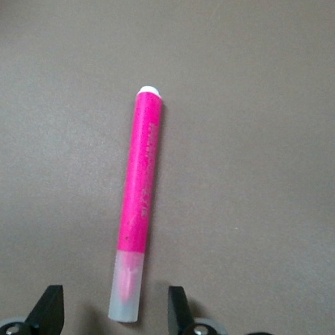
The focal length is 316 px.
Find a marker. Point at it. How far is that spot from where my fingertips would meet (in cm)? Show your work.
Where the fingertips would meet: at (114, 314), depth ≈ 16.4 cm
Marker: at (140, 208), depth ≈ 17.1 cm
Ahead = object depth - fingertip depth = 17.1 - 16.4 = 0.7 cm
Right of the fingertips ≈ 1.4 cm
Down from the fingertips ≈ -5.6 cm
Distance = √(ahead² + right² + down²) = √(0.7² + 1.4² + (-5.6)²) = 5.8 cm
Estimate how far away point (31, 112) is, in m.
0.22
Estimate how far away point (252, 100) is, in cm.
18.1
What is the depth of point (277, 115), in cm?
17.5
